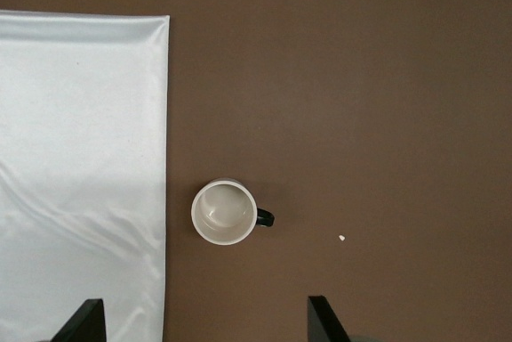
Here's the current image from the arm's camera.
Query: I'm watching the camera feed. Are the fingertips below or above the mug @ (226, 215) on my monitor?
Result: Below
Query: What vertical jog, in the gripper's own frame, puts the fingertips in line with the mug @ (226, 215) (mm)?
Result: Down: 52 millimeters
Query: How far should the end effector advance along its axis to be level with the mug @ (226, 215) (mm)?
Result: About 411 millimeters
